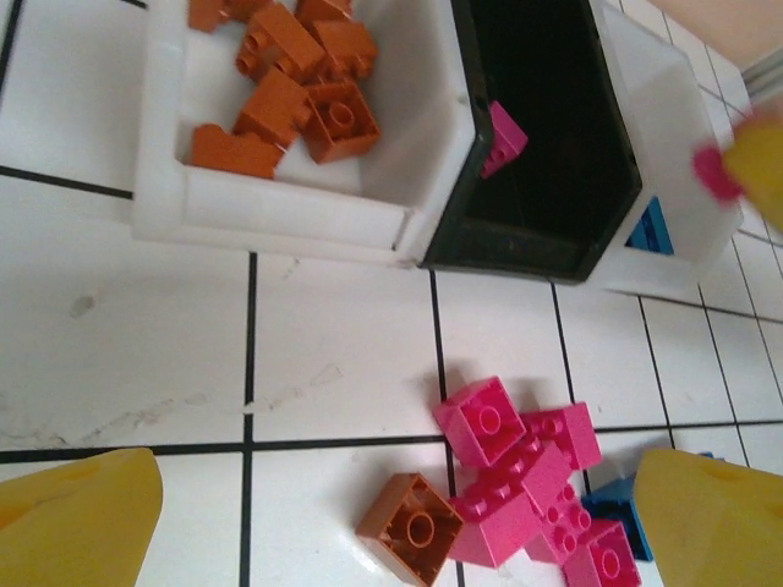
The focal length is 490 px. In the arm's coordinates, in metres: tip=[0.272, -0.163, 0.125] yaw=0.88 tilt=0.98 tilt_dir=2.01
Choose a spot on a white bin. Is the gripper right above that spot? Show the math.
White bin: at (667, 135)
Going straight down, the gripper lands at: (229, 482)
Gap right in the image ≈ 0.275 m
Gap up in the image ≈ 0.245 m
Image right, in the arm's axes = (cos(yaw), sin(yaw)) = (cos(0.88), sin(0.88)) = (0.637, 0.771)
Image up, in the arm's axes = (-sin(yaw), cos(yaw)) = (-0.771, 0.637)
Move = gap right × image right + gap up × image up = 0.275 × (0.637, 0.771) + 0.245 × (-0.771, 0.637) = (-0.014, 0.368) m
Goal = tip + move = (0.272, -0.163) + (-0.014, 0.368) = (0.258, 0.205) m
Length of the move = √((-0.014)² + 0.368²) = 0.368 m
Lined up (within 0.02 m)? 0.368 ≥ 0.02, so no
